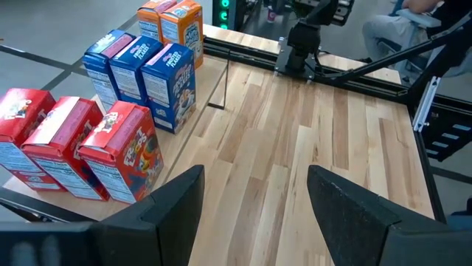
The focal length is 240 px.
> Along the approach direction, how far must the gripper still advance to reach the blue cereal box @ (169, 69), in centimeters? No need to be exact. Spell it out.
twenty-three centimetres
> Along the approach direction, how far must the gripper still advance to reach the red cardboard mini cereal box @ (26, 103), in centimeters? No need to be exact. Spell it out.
fifteen centimetres
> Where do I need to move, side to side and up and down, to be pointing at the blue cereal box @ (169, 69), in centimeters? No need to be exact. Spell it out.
left ten centimetres; up three centimetres
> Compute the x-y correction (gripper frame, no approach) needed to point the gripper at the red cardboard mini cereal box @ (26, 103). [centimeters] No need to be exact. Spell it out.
left twenty-four centimetres; up zero centimetres
